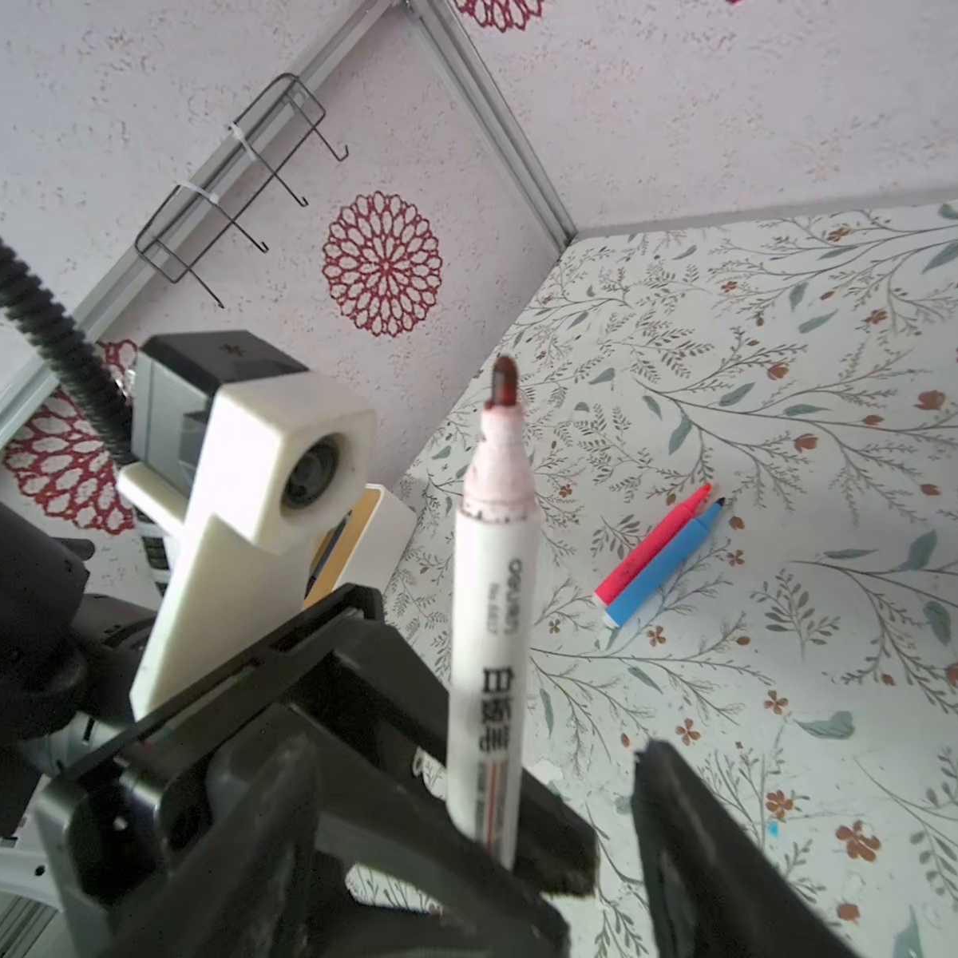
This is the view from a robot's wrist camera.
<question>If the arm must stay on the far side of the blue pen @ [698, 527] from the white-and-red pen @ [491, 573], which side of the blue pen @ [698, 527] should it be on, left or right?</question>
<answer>right</answer>
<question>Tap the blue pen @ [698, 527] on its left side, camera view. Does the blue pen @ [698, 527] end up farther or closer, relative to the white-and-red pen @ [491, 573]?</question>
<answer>farther</answer>
